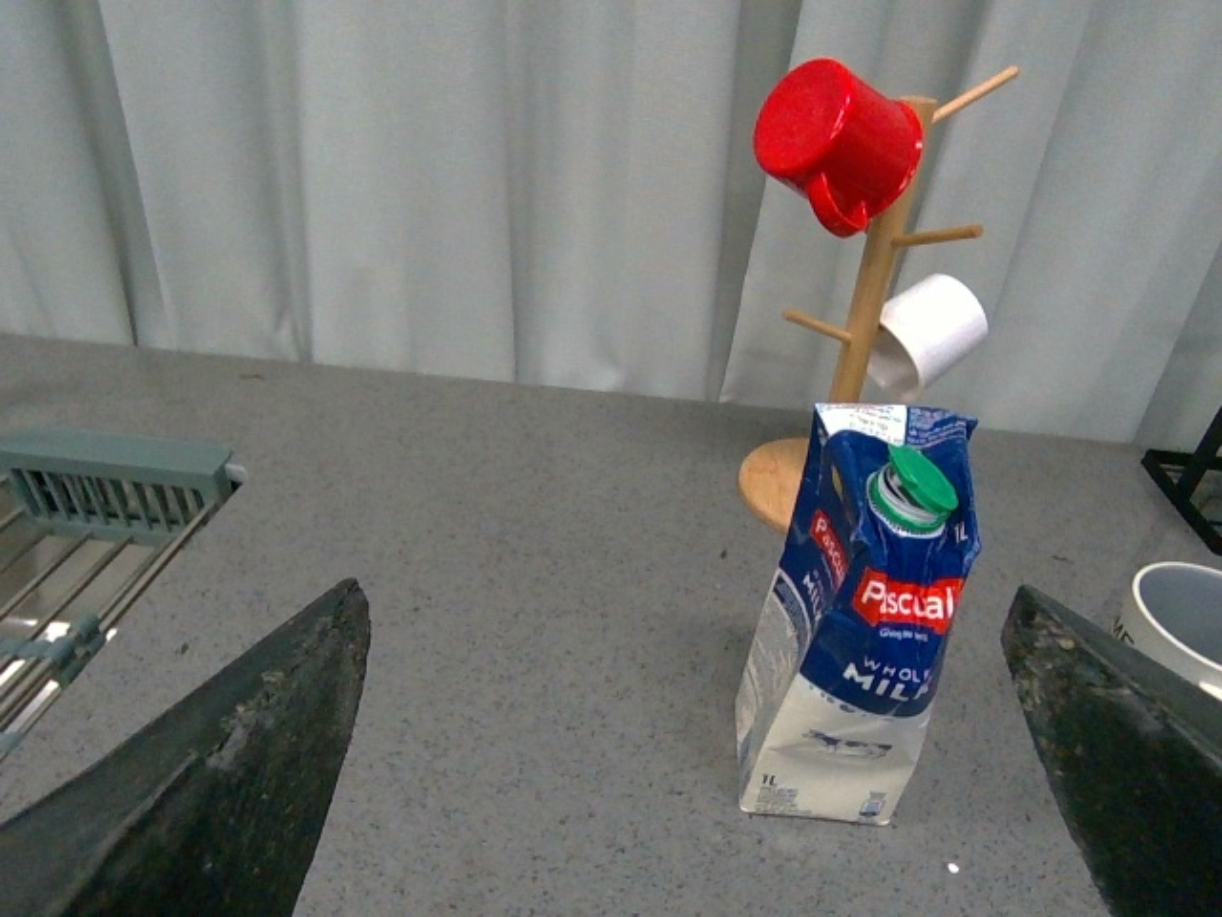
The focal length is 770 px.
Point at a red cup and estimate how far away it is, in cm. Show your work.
Pixel: (846, 144)
Endpoints: (780, 85), (898, 196)
Size in pixels = √((898 − 780)² + (196 − 85)²) = 162 px
Real size ≈ 9.1 cm
Distance from the camera = focal length × real size ÷ size in pixels = 770 × 9.1 ÷ 162 = 43.3 cm
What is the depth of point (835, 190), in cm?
42.0
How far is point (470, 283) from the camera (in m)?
0.68
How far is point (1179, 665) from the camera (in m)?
0.36
